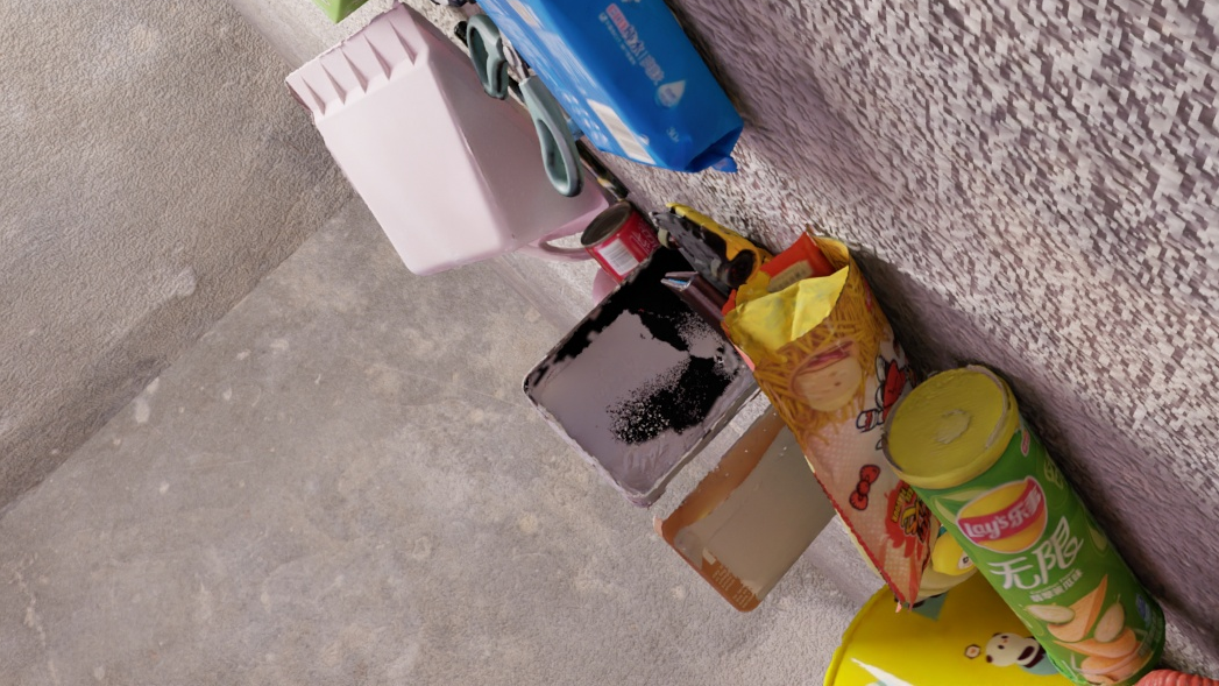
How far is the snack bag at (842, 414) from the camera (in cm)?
59.3
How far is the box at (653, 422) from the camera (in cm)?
82.8
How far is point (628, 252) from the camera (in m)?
0.88
